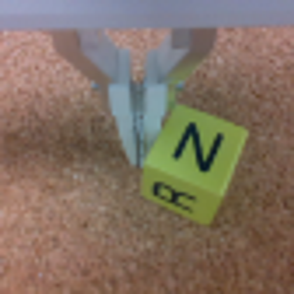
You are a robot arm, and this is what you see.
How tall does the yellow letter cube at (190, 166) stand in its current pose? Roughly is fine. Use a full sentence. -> The yellow letter cube at (190, 166) rises 4 cm from the table.
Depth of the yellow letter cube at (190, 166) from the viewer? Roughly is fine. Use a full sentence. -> The yellow letter cube at (190, 166) sits 15 cm from the camera.
